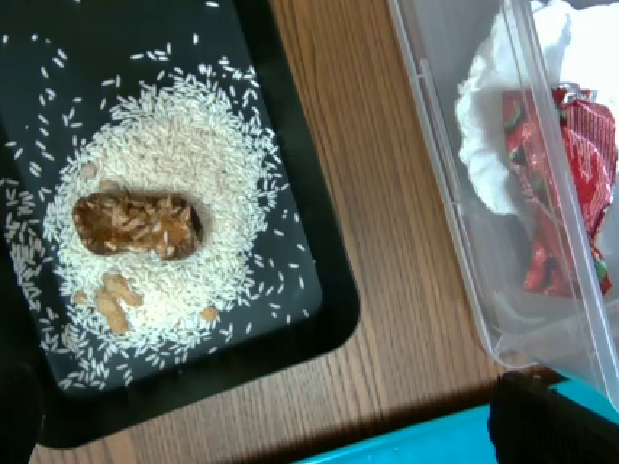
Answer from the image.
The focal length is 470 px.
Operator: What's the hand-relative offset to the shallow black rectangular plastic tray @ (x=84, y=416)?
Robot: 10.3 centimeters left, then 14.3 centimeters down, then 12.0 centimeters forward.
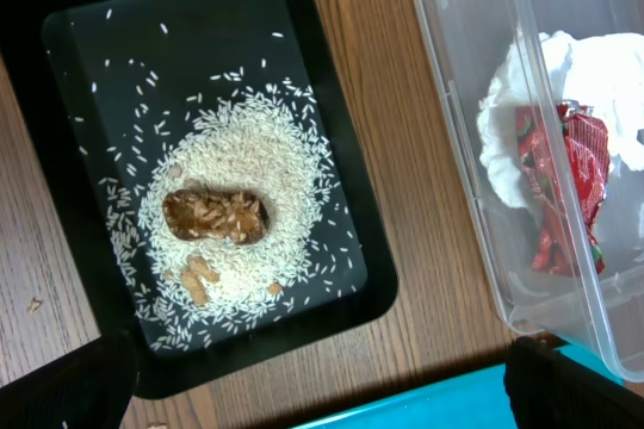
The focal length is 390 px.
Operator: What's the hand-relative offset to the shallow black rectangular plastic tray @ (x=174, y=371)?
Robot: 10.2 centimeters left, then 14.1 centimeters down, then 12.1 centimeters forward.
